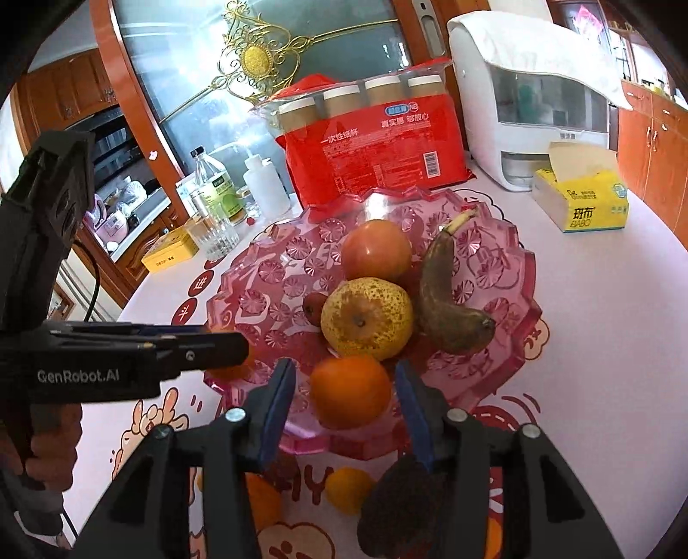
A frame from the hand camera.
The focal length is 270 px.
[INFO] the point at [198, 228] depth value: 42 centimetres
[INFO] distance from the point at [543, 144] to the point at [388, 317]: 34 centimetres
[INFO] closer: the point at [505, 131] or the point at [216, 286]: The point at [505, 131]
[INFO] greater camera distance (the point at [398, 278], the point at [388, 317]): The point at [398, 278]
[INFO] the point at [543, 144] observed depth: 24 centimetres
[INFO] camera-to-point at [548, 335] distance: 18 centimetres
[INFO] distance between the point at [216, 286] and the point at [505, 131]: 49 centimetres
